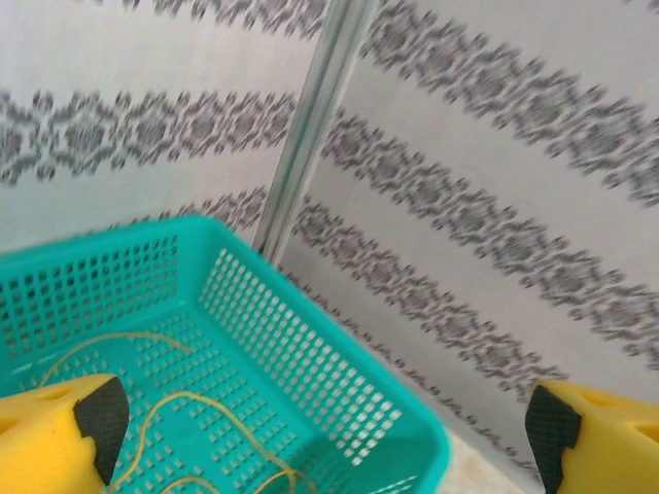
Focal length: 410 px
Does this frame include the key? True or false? False.
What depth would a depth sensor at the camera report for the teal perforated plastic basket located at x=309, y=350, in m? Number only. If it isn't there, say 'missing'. 0.399
